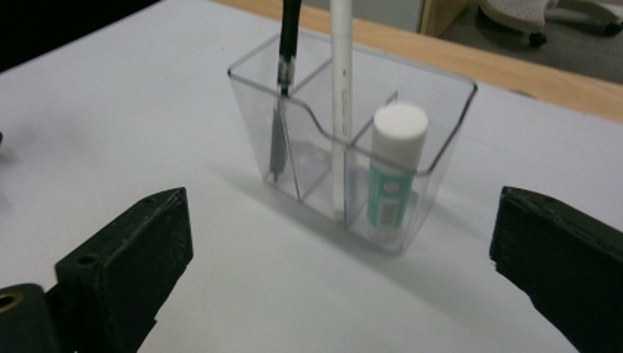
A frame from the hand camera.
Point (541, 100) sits 30.1 centimeters from the camera.
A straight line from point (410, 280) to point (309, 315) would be 6.7 centimeters long.
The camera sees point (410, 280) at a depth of 20.2 centimeters.
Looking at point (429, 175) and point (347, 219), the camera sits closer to point (429, 175).
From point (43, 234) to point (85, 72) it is 25.3 centimeters.
